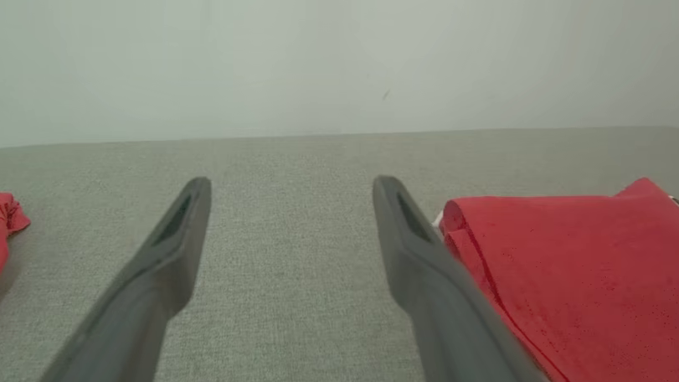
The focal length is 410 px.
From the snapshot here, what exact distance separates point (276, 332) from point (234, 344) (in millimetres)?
25

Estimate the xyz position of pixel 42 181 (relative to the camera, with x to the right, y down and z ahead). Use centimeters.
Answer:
(-28.2, -0.9, 34.8)

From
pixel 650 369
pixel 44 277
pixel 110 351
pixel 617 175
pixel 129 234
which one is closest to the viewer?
pixel 110 351

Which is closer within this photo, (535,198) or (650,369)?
(650,369)

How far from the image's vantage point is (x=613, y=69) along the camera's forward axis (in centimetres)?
71.2

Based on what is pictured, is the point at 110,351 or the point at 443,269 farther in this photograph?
the point at 443,269

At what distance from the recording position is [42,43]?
0.50 metres

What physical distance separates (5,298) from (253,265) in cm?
15.9

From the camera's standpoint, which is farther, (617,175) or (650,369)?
(617,175)

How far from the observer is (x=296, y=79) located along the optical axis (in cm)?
60.4

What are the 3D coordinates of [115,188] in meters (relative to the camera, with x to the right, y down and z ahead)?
(-0.203, -0.003, 0.344)

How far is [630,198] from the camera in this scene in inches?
10.89

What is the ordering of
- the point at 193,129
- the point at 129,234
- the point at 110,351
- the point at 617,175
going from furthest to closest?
the point at 193,129, the point at 617,175, the point at 129,234, the point at 110,351

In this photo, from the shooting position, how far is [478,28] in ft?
2.06

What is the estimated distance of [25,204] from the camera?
315 mm

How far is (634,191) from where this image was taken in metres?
0.29

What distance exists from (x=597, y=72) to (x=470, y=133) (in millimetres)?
355

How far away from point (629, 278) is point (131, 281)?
26.2 centimetres

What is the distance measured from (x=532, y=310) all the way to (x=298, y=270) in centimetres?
13.7

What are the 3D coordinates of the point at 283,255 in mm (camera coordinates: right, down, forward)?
(-39, 45, 281)

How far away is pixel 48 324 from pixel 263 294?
0.13 metres

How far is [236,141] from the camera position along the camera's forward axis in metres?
0.45

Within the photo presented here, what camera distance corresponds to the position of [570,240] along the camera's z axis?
253mm
